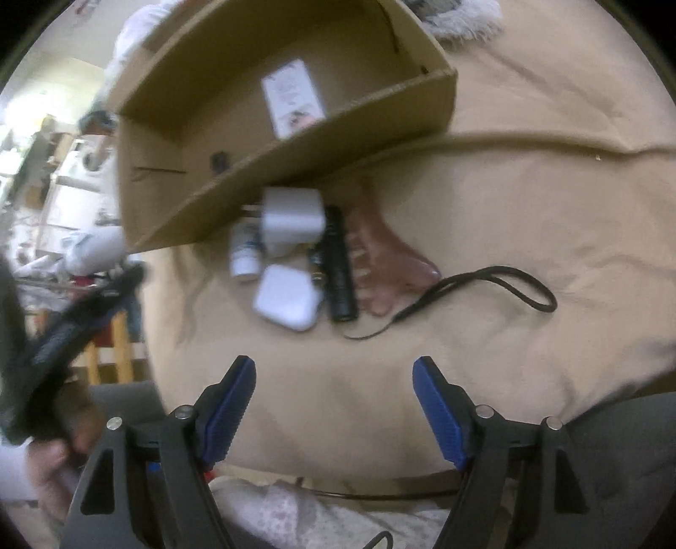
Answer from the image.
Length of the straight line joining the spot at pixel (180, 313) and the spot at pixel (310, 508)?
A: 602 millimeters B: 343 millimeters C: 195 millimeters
B

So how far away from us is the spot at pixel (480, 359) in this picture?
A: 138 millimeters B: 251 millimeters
A

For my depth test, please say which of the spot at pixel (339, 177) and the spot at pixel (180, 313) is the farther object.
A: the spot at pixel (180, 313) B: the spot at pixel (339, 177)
A

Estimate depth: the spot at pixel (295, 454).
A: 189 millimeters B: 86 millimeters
A

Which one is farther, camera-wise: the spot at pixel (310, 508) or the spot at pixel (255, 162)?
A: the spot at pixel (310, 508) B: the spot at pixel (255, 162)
A

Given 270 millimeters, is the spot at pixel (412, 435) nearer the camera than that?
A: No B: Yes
B

